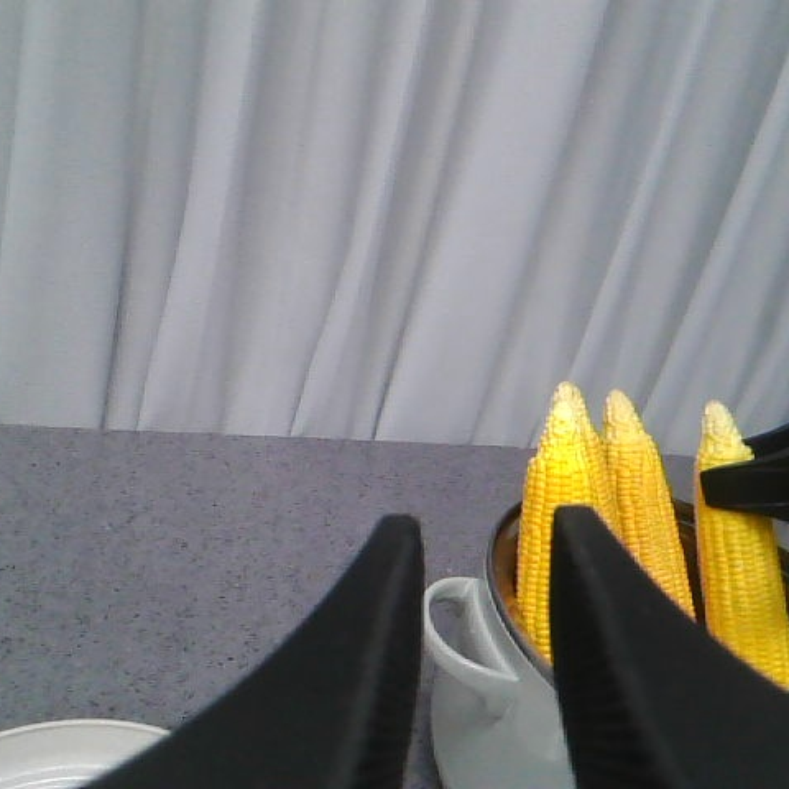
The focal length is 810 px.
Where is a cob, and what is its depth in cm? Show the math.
Position in the image: (743, 595)
Edge pixels: (699, 553), (777, 541)
Apparent span = sqrt((777 - 699)^2 + (553 - 541)^2) = 79 px
Real span: about 4.7 cm
Depth = focal length * real span / apparent span = 810 * 4.7 / 79 = 48.2 cm
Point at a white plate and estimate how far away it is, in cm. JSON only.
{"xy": [58, 755], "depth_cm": 39.2}
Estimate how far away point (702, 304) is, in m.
0.875
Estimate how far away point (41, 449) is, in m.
0.649
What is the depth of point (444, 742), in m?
0.430
